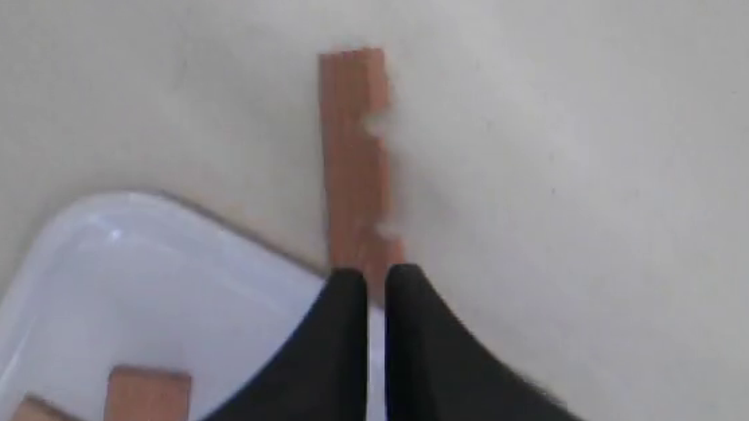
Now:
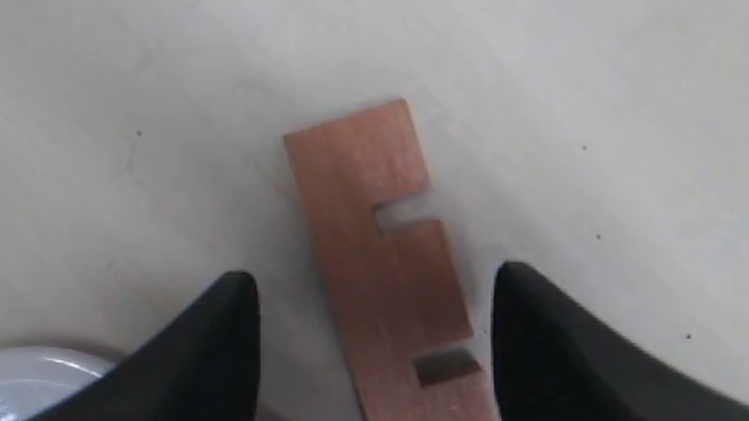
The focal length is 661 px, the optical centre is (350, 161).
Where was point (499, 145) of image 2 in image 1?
[442, 80]
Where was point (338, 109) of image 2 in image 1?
[336, 50]
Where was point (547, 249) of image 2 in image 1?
[471, 151]
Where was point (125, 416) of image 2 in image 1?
on the gripper
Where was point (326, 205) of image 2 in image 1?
[324, 111]
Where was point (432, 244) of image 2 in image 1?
[392, 141]
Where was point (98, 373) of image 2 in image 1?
[175, 210]
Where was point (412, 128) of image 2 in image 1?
[383, 64]
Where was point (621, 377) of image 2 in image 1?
on the gripper
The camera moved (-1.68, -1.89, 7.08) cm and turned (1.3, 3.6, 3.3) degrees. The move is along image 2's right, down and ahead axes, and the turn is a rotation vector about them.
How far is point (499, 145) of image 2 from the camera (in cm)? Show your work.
In image 1: (442, 80)
Lens distortion: small
With the camera's turn undone = (442, 80) rotated by (-1.3, -3.6, -3.3) degrees = (395, 92)
Parallax in x = 395 - 499 = -104 px
Pixels from centre = 395 - 350 = 45 px
Depth = (focal length * move right - pixels from centre * move ahead) / parallax = (661 * (-1.68) - 45 * 7.08) / (-104) = (-1110.48 - 318.6) / (-104) = -1429.08 / (-104) = 13.7 cm
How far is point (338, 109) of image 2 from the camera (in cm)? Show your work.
In image 1: (336, 50)
Lens distortion: small
With the camera's turn undone = (336, 50) rotated by (-1.3, -3.6, -3.3) degrees = (289, 67)
Parallax in x = 289 - 338 = -49 px
Pixels from centre = 289 - 350 = -61 px
Depth = (focal length * move right - pixels from centre * move ahead) / parallax = (661 * (-1.68) - (-61) * 7.08) / (-49) = (-1110.48 - (-431.88)) / (-49) = -678.6 / (-49) = 13.8 cm
